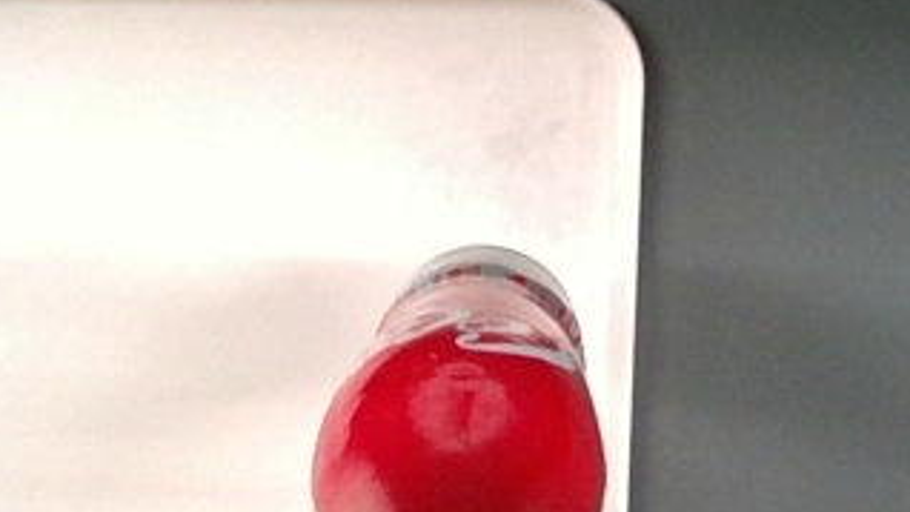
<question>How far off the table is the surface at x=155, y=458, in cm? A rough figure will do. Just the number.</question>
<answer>0</answer>
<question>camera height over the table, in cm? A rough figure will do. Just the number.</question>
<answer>41</answer>
